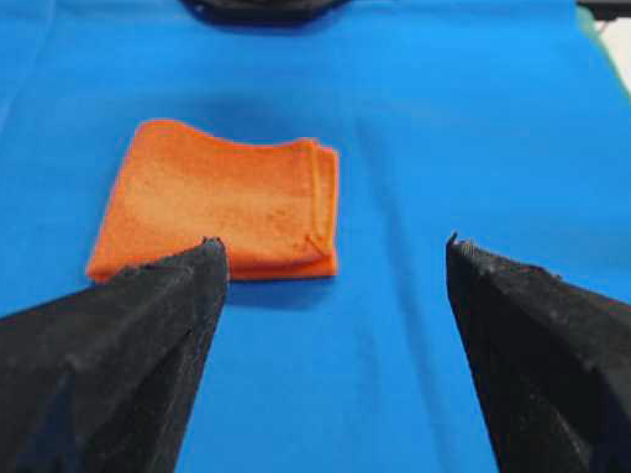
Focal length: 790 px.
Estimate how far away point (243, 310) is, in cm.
46.8
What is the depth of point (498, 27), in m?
0.78
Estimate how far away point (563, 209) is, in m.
0.56
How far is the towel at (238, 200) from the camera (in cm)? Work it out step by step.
Actual size: about 15.1 cm
Edges: (109, 200), (336, 200)
Apparent size = 336 - 109 = 227 px
Depth = focal length * actual size / apparent size = 790 * 15.1 / 227 = 52.6 cm
